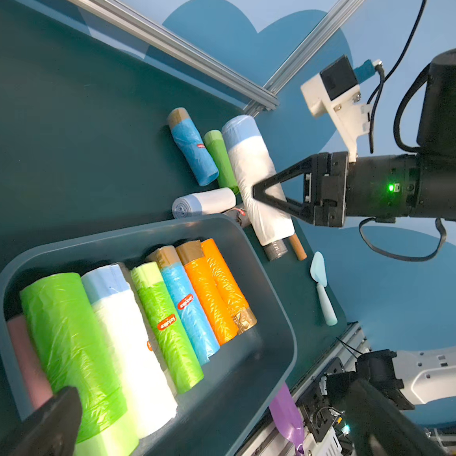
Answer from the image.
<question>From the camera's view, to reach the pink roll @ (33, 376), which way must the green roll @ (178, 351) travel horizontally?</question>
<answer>left</answer>
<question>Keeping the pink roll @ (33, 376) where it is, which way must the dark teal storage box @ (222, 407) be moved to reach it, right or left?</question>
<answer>left</answer>
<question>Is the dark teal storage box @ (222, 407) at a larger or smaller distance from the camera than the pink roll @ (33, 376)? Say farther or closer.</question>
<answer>farther</answer>
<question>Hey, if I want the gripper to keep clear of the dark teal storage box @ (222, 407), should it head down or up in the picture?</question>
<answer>up</answer>
